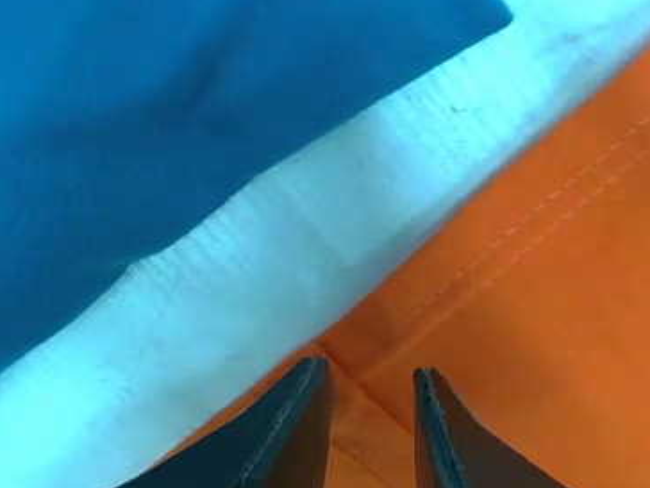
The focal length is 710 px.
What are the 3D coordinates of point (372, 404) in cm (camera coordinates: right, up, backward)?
(1.1, -3.8, -16.4)

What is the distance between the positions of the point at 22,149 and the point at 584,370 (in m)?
0.127

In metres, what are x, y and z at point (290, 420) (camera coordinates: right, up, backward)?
(-0.005, -0.027, -0.106)

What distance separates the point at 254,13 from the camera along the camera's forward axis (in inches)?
4.52

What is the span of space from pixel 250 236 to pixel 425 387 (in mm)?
53

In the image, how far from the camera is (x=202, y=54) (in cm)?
11.6

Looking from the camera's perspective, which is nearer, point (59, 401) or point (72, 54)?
point (72, 54)

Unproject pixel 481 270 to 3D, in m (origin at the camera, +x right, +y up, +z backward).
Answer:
(0.035, -0.006, -0.155)

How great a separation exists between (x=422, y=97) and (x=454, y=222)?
0.028m

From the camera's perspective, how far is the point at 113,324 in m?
0.159

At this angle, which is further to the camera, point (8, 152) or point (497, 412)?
point (497, 412)

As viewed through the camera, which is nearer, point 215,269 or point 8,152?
point 8,152

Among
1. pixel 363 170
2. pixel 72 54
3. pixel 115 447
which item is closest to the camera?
pixel 72 54

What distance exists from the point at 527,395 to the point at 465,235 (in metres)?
0.044

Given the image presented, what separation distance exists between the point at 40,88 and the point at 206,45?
25mm

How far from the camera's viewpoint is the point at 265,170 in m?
0.144

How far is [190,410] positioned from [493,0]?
11.0 centimetres

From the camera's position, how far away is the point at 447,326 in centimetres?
15.9

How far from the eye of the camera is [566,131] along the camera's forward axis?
0.145m

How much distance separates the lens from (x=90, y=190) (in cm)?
12.2

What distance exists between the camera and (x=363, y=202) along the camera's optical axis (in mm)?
151

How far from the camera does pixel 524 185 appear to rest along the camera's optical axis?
0.149 m

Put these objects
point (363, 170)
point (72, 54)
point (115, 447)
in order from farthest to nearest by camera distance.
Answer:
1. point (115, 447)
2. point (363, 170)
3. point (72, 54)
